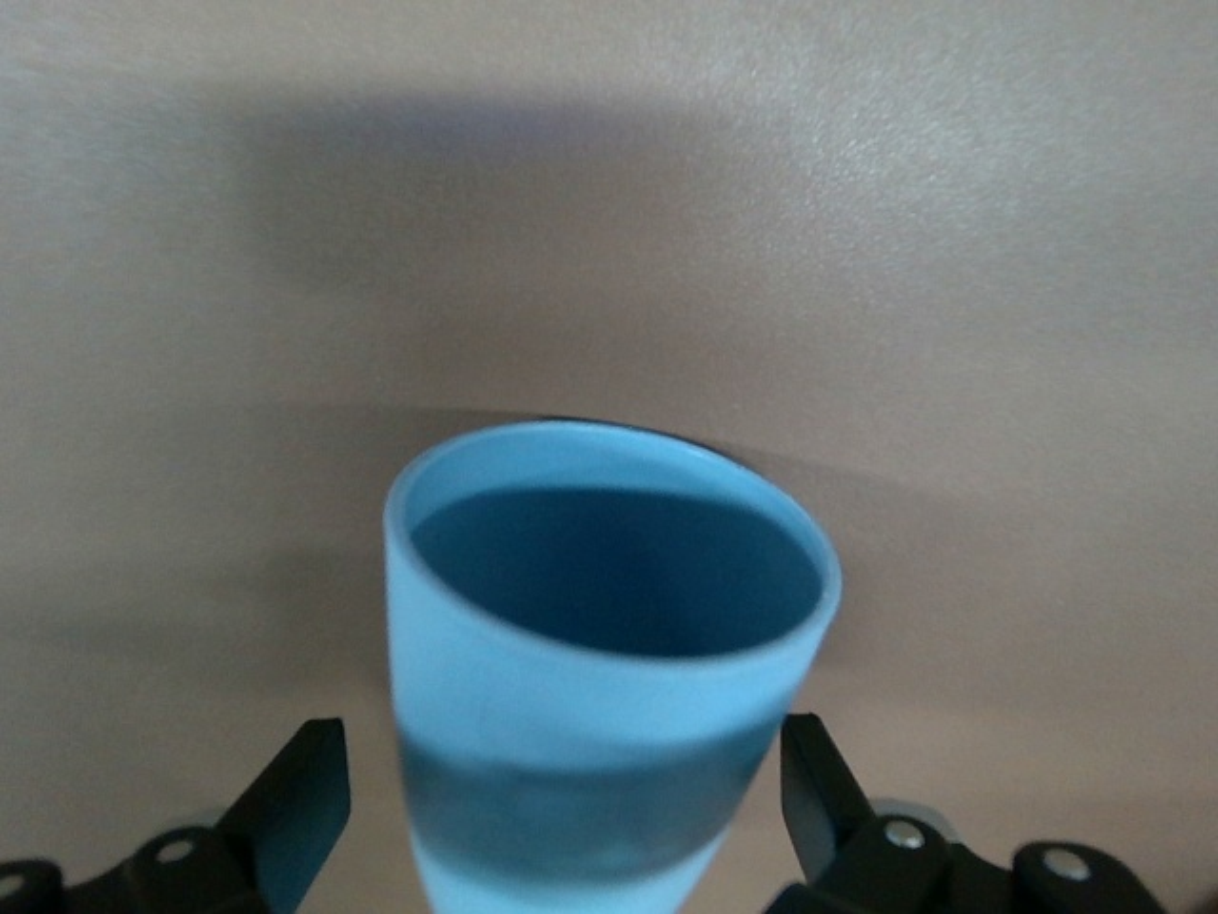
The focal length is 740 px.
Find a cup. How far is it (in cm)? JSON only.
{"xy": [615, 600], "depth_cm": 17.0}
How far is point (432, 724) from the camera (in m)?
0.122
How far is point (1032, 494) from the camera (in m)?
0.160
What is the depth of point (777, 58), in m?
0.131
